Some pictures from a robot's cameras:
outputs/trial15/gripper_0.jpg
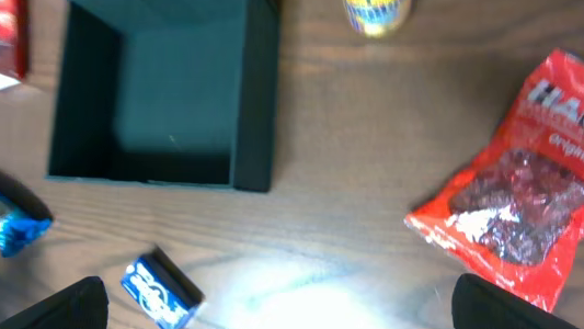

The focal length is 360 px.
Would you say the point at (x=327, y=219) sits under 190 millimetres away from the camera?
No
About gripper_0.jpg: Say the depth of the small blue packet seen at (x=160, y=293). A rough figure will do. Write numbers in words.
Three hundred thirty-one millimetres
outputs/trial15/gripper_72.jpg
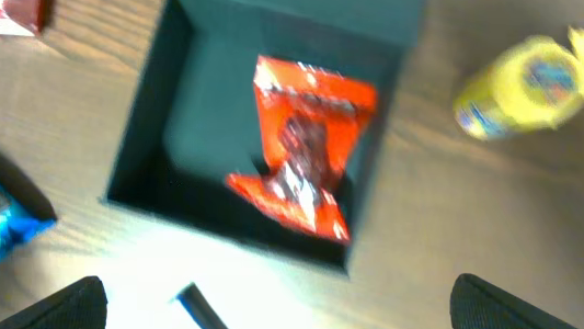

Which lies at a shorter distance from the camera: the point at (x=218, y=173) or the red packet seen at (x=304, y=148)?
The red packet seen at (x=304, y=148)
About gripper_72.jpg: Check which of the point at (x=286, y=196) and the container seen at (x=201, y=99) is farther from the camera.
The container seen at (x=201, y=99)
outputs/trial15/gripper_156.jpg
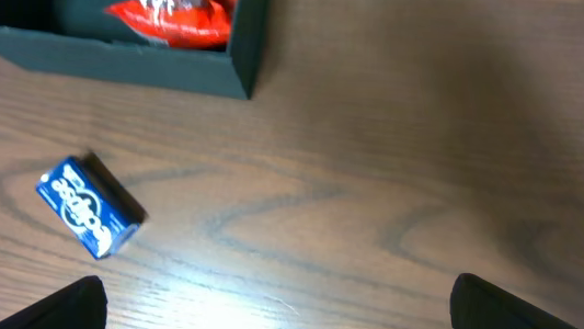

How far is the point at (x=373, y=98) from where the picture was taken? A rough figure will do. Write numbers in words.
Two hundred ninety-two millimetres
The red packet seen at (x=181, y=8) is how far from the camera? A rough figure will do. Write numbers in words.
Two hundred forty-one millimetres
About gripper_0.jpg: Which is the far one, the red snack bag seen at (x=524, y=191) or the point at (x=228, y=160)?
The point at (x=228, y=160)
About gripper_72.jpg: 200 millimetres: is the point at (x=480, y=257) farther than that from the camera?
Yes
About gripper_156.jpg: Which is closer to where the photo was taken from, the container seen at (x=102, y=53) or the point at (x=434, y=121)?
The container seen at (x=102, y=53)
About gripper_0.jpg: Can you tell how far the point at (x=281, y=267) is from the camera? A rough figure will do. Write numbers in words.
Three hundred twenty-seven millimetres
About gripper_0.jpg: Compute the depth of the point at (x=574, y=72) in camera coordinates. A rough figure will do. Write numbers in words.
Two hundred sixty-seven millimetres
